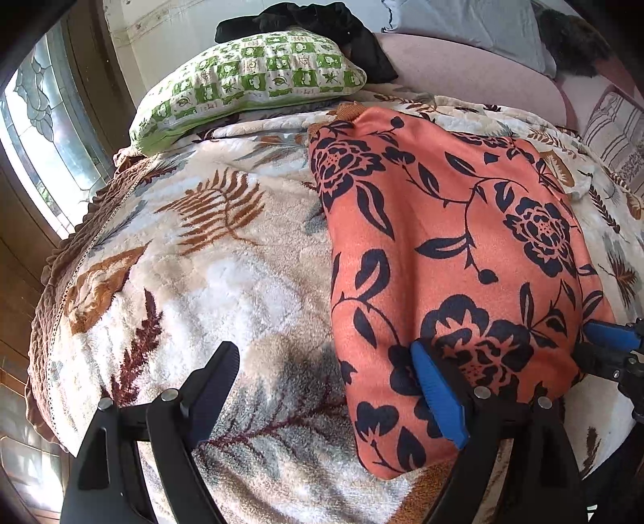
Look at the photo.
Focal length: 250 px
[INFO] distance camera to the leaf-patterned blanket located at (x=201, y=281): 7.1 in
[INFO] camera range to the point at (x=153, y=122): 12.9 in
[INFO] the orange garment located at (x=463, y=242) or the green checked pillow located at (x=249, y=81) in front: The orange garment
[INFO] the point at (x=141, y=358) observed depth: 5.8 in
[INFO] the point at (x=183, y=310) depth: 6.5 in
